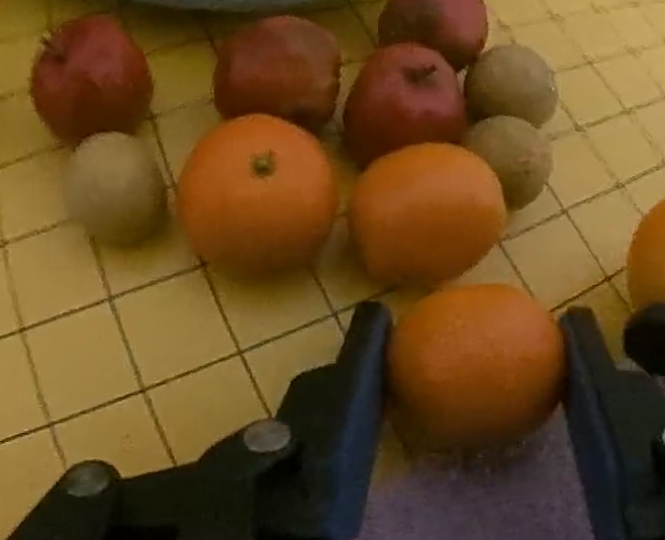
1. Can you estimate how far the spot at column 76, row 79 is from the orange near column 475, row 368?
10.6 centimeters.
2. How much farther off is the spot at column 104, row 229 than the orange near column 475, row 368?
2.7 centimeters.
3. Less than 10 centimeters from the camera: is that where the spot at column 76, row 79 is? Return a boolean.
False
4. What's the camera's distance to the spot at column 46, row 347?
12.9 centimeters.
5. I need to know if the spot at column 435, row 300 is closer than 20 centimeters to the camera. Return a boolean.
True
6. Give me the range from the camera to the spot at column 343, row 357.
10.6 centimeters.
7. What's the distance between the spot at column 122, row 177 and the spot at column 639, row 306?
11.8 centimeters.
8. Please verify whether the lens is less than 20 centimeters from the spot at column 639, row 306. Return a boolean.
True
